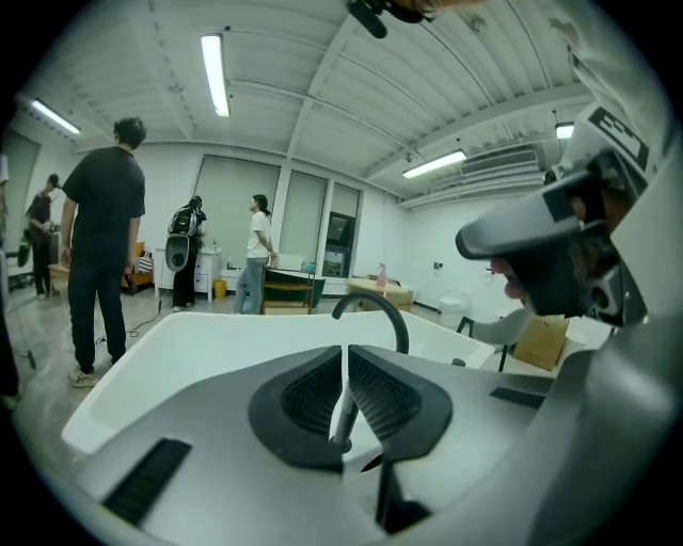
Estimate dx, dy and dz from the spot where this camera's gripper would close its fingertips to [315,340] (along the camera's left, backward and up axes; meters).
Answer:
(0.168, -0.774, -0.355)

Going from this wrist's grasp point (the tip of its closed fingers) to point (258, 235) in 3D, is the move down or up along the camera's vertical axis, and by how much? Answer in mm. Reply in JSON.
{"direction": "up", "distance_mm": 456}

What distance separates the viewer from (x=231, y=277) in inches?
101.15

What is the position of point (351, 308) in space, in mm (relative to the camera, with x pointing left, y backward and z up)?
(-164, -2998, -723)

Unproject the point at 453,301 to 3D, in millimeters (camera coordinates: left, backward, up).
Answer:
(-1914, -2461, -533)

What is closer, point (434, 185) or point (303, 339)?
point (303, 339)

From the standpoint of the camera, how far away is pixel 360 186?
11.478ft

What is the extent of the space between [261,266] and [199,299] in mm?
1391

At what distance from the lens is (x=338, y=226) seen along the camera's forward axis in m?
3.566

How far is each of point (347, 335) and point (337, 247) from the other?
2.825 metres

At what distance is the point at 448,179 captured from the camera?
267.1 cm

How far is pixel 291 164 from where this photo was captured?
2796mm

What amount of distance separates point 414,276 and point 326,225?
8.224 feet

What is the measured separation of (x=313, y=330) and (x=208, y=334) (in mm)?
554

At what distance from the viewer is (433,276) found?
339.9 cm

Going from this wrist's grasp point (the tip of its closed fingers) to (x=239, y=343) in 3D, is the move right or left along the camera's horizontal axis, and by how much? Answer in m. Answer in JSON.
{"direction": "left", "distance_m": 0.527}

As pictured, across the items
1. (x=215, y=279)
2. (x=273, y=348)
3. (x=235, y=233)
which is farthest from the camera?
(x=235, y=233)

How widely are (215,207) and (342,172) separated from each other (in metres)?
2.558

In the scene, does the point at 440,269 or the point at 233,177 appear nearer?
the point at 233,177

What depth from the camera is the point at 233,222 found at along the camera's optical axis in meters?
2.543

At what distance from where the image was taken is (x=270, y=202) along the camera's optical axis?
9.212 feet

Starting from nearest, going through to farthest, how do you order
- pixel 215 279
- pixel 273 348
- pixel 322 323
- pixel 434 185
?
pixel 273 348 → pixel 322 323 → pixel 215 279 → pixel 434 185

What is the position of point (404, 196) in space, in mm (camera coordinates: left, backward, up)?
(-1628, -3859, 1950)

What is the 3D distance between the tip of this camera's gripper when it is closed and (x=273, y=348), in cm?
83.6

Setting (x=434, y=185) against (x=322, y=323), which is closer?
(x=322, y=323)

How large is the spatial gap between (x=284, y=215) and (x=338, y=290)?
198.5cm

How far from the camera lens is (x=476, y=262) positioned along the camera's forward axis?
100.50 inches
